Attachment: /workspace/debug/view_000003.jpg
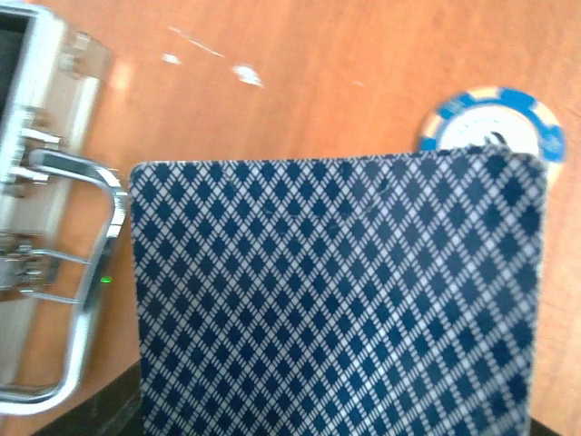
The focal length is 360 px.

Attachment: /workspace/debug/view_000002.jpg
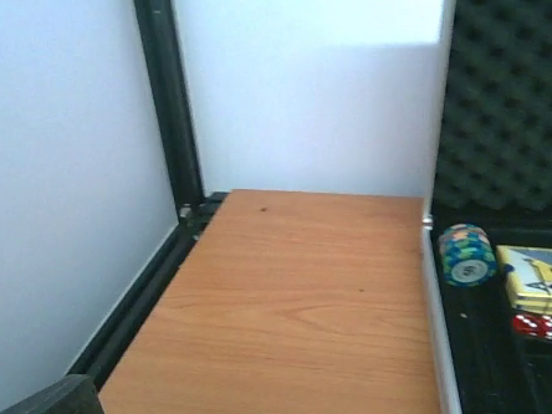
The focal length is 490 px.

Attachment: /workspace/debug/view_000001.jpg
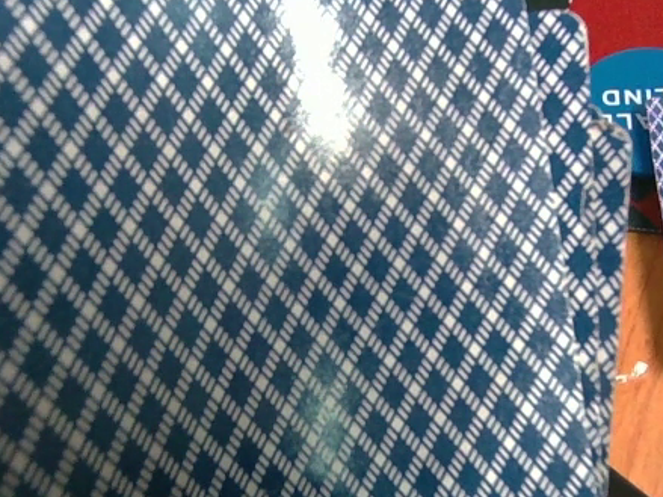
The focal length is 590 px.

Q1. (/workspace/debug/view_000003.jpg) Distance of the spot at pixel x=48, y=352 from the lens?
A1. 15.7 cm

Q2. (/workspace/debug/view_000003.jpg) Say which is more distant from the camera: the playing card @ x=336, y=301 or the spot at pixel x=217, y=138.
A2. The spot at pixel x=217, y=138

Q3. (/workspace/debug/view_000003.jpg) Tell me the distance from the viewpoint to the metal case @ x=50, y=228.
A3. 15.5 cm

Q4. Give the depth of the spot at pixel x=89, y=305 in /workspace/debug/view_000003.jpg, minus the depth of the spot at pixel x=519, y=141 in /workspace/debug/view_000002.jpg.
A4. -21.8 cm

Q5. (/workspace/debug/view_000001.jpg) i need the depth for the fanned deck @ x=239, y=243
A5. 5.5 cm

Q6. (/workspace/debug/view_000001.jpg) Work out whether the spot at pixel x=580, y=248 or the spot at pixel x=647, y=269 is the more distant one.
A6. The spot at pixel x=647, y=269

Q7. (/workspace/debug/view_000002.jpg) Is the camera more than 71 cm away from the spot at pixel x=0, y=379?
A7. Nope

